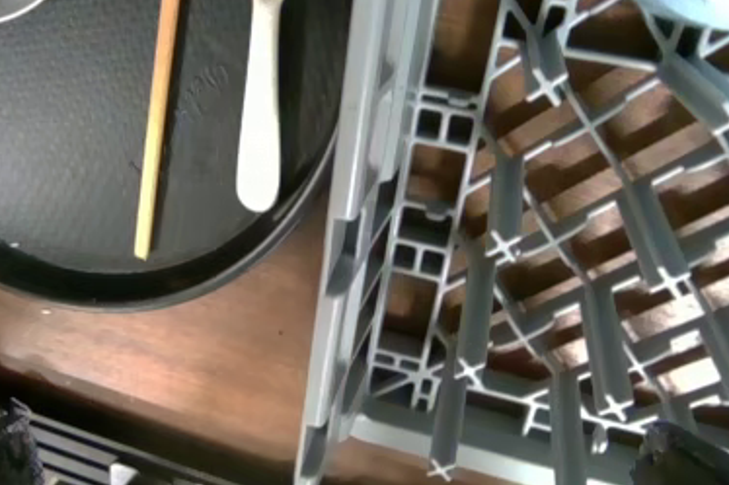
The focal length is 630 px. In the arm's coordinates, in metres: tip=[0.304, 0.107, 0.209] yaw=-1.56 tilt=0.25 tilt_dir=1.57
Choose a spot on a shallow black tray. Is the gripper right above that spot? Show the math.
Shallow black tray: at (0, 129)
Where the gripper would land: (452, 117)
Error right in the image ≈ -0.253 m
Error up in the image ≈ -0.029 m
Image right, in the arm's axes = (cos(yaw), sin(yaw)) = (cos(-1.56), sin(-1.56)) = (0.011, -1.000)
Image up, in the arm's axes = (-sin(yaw), cos(yaw)) = (1.000, 0.011)
Move = error right * image right + error up * image up = -0.253 * (0.011, -1.000) + (-0.029) * (1.000, 0.011) = (-0.032, 0.253) m
Goal = tip + move = (0.304, 0.107) + (-0.032, 0.253) = (0.272, 0.360) m
Distance to move = sqrt((-0.032)^2 + 0.253^2) = 0.255 m
Lined up (within 0.02 m)? 0.255 >= 0.02, so no
